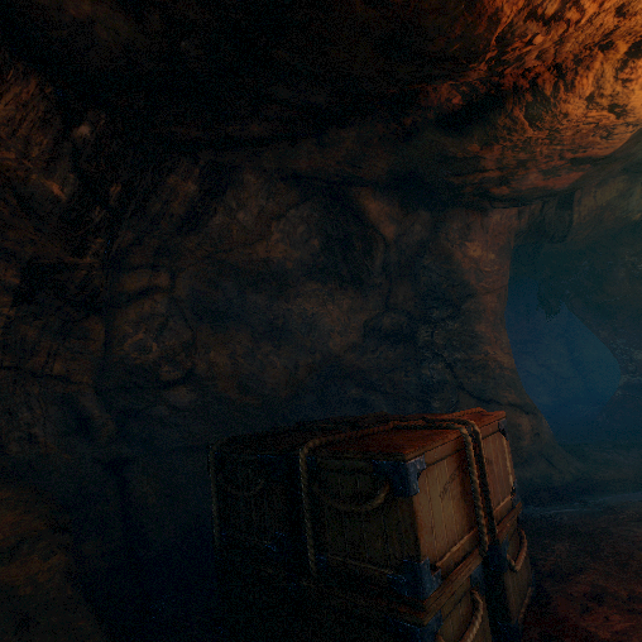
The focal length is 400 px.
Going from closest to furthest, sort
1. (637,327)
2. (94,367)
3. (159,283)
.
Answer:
1. (94,367)
2. (159,283)
3. (637,327)

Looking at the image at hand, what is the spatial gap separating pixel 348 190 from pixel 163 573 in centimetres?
582

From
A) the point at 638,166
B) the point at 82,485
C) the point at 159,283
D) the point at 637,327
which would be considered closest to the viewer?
the point at 82,485

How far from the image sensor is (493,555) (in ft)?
11.0

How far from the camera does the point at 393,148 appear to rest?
5415 millimetres

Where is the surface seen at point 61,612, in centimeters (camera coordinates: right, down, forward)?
(-188, 210, 285)

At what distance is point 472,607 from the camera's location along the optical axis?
2.92 metres

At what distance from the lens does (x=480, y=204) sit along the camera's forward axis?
6915mm

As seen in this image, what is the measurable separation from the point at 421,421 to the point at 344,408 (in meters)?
4.29

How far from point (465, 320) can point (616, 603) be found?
466 centimetres

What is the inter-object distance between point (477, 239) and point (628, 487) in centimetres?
472

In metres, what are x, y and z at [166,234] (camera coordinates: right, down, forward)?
(-2.09, -1.17, 5.35)

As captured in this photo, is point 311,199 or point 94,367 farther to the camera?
point 311,199

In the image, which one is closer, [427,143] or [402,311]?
[427,143]

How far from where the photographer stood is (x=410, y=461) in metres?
2.56

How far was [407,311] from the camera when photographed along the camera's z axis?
810 cm

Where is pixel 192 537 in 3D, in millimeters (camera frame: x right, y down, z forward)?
(-1611, 2714, 5018)

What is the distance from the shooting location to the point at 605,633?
131 inches

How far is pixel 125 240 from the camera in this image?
4.89m

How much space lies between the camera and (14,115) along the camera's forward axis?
3.24 meters

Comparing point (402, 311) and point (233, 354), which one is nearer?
point (233, 354)

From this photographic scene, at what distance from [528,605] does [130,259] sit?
18.7 feet

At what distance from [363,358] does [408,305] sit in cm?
140
